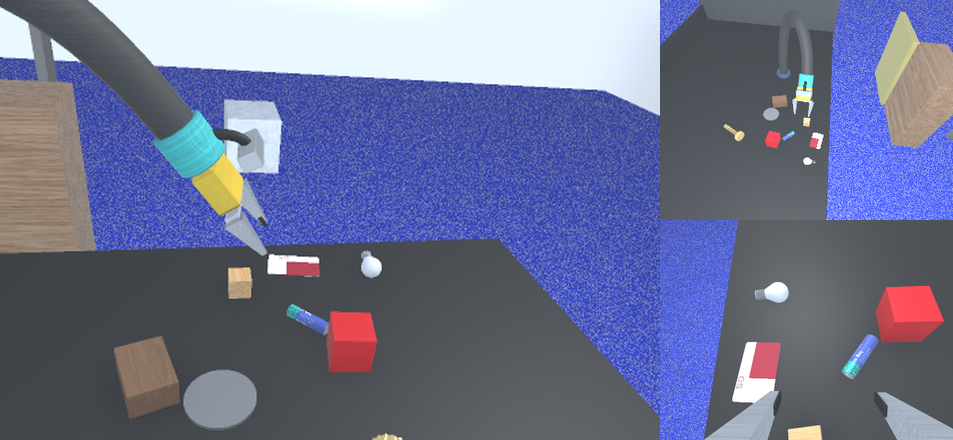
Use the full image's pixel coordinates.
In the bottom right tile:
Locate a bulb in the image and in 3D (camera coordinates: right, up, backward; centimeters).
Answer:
(773, 293), at (-5.3, 5.9, -27.5)

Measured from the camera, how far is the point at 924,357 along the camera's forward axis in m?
0.23

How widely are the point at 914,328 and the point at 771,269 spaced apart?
271 mm

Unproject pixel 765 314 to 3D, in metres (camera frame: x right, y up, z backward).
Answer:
(-0.069, 0.025, -0.290)

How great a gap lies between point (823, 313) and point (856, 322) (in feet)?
0.18

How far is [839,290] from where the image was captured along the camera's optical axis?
11.85 inches

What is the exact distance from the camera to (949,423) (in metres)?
0.19

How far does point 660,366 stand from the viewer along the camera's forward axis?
1206mm

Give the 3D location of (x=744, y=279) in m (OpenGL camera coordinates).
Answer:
(-0.120, 0.098, -0.338)

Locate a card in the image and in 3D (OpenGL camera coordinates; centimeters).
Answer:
(757, 371), at (-7.0, -5.8, -24.1)

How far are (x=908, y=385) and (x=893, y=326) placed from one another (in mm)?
78

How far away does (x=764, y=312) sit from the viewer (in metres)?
0.29

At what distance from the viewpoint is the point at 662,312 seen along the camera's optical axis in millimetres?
1453

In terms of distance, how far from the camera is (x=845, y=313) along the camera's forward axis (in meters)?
0.28

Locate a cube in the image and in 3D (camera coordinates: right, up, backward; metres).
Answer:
(907, 314), at (0.121, 0.019, -0.202)

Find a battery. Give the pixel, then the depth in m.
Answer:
[860,357], 0.219 m

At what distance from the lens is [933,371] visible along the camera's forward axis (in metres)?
0.22
